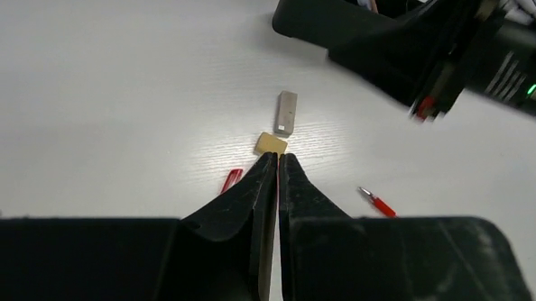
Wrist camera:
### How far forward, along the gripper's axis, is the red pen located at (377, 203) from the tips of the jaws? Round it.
around 11 cm

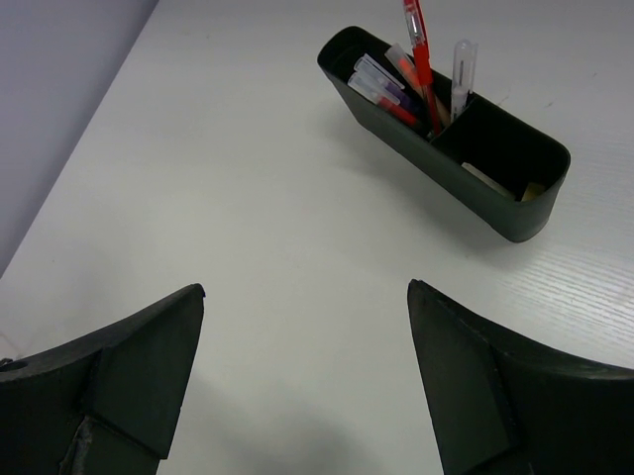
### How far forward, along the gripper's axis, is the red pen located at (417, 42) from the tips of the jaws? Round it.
around 22 cm

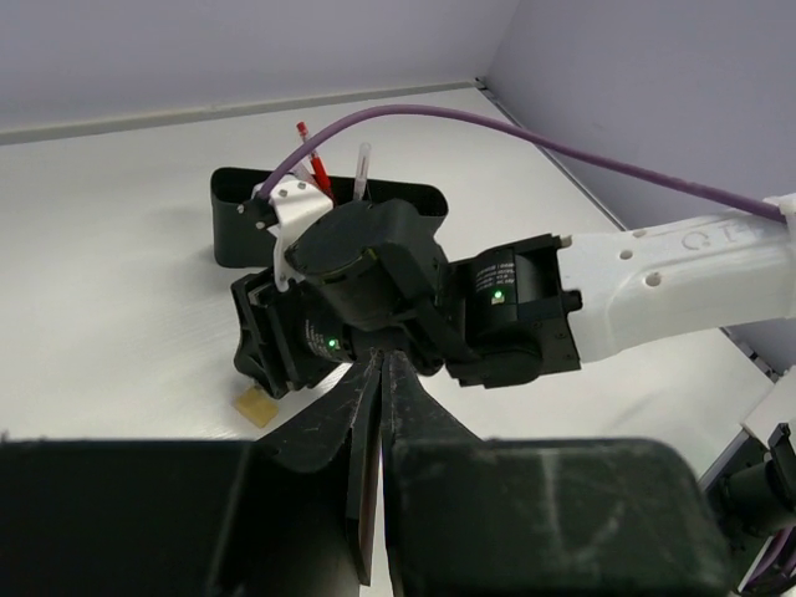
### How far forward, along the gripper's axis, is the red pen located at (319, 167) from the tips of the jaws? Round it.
around 33 cm

